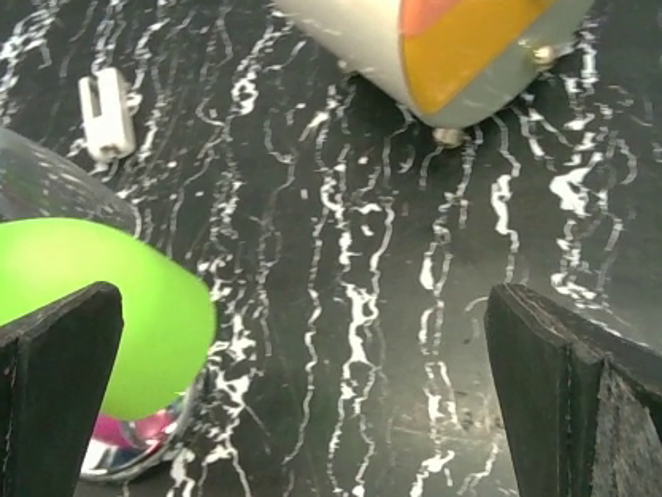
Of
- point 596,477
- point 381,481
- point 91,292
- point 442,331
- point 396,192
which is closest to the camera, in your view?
point 596,477

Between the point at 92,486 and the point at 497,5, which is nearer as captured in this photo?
the point at 497,5

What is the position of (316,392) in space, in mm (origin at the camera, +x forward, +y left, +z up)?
(478, 11, -109)

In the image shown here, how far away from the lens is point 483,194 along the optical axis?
0.504 meters

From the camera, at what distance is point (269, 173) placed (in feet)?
1.857

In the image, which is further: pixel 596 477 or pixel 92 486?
pixel 92 486

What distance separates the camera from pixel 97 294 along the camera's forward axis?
13.4 centimetres

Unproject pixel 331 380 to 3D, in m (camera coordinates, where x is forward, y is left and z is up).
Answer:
(0.479, 0.000, -0.100)

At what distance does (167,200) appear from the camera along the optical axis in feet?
1.916

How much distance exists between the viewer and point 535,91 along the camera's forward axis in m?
0.528

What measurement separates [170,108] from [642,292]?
1.510ft

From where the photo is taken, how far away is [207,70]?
0.636m

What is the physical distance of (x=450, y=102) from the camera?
442mm

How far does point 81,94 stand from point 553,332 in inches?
26.16

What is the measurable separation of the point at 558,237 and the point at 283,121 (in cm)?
26.8

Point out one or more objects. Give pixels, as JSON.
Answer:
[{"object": "green glass", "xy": [67, 289]}]

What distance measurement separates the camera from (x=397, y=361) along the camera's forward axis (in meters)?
0.472

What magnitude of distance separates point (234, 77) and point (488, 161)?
27.1cm
